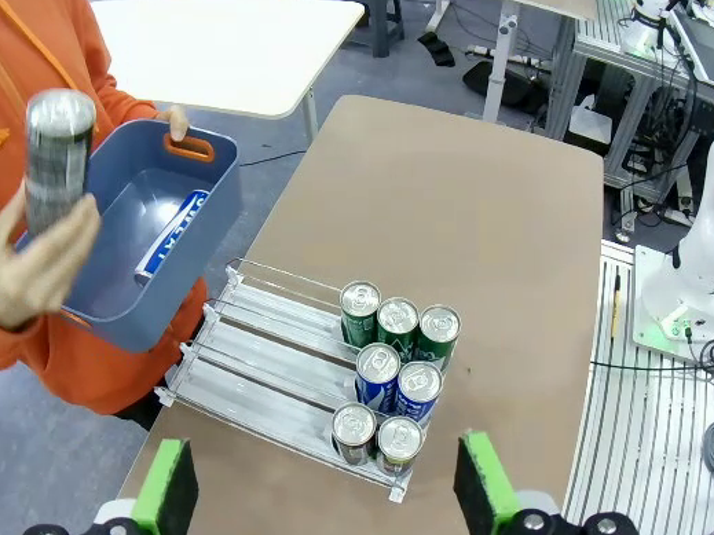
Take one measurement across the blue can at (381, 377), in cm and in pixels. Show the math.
Actual span: about 4.6 cm
Edge pixels: (357, 374), (397, 380)
Apparent span = sqrt((397 - 357)^2 + (380 - 374)^2) = 40 px
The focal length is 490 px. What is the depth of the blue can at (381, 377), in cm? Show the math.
Depth = focal length * actual span / apparent span = 490 * 4.6 / 40 = 56.4 cm
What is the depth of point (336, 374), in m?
0.711
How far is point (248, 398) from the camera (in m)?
0.700
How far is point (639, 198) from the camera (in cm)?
192.5
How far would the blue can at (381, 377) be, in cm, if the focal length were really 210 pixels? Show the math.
Depth = focal length * actual span / apparent span = 210 * 4.6 / 40 = 24.1 cm
